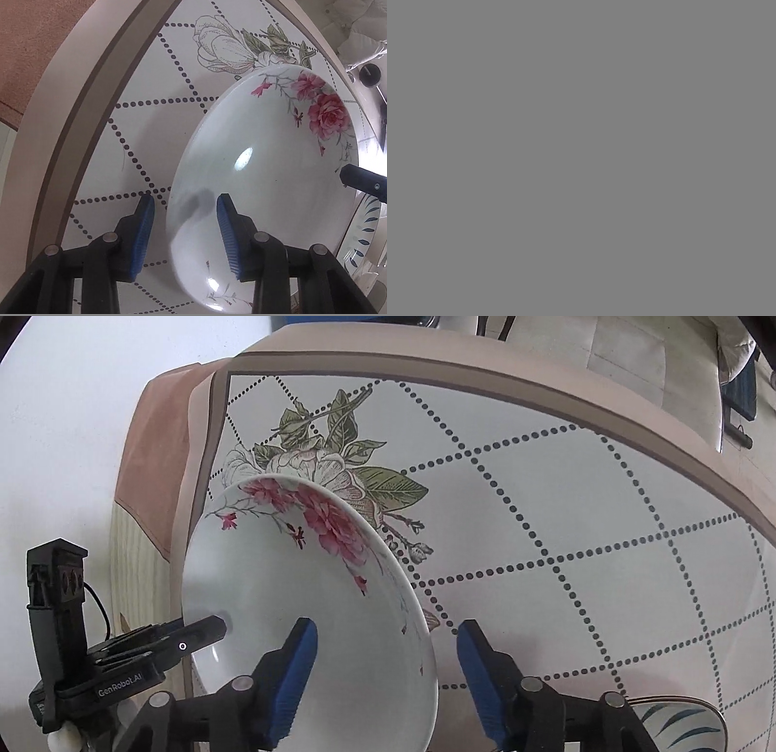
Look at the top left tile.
<question>The rose plate at column 266, row 179 is how far from the camera in centimetres?</question>
<answer>13.2</answer>
<question>Tell me the distance from the camera to the tablecloth at column 151, row 87. (in centimetres)</question>
<answer>9.7</answer>
<question>How far off is the spot at column 157, row 227 from whoever took this picture in centimetres?</question>
<answer>11.0</answer>
